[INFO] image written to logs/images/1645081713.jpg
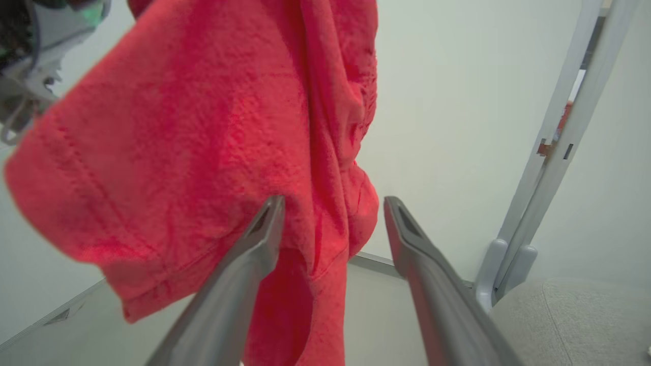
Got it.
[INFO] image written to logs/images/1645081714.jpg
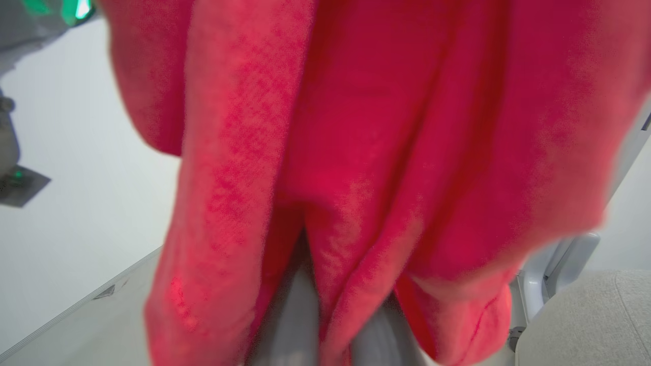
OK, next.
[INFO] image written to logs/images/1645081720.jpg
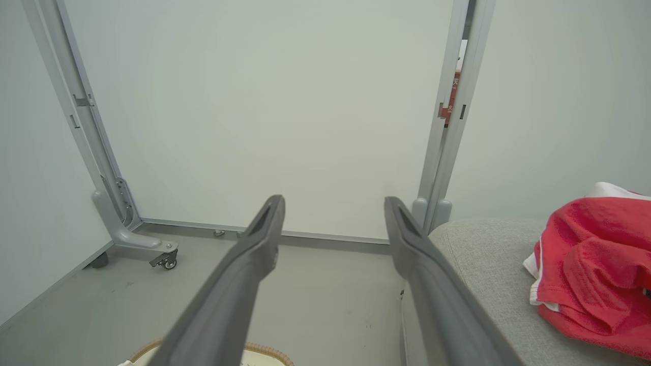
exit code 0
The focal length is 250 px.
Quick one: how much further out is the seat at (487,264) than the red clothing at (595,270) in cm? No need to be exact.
About 12 centimeters
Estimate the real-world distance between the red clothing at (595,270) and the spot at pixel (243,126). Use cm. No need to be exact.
About 70 centimeters
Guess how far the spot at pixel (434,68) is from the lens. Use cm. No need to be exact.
About 57 centimeters
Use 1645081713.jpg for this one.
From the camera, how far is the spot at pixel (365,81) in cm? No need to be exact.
About 13 centimeters
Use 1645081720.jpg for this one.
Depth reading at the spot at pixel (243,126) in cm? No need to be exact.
About 68 centimeters
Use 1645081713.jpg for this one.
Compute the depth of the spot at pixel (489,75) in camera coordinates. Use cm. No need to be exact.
About 51 centimeters
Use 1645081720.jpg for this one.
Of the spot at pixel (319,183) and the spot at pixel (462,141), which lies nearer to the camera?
The spot at pixel (462,141)
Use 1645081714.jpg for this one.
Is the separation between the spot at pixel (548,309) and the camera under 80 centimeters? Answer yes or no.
Yes
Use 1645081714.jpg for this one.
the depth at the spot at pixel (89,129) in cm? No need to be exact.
About 50 centimeters
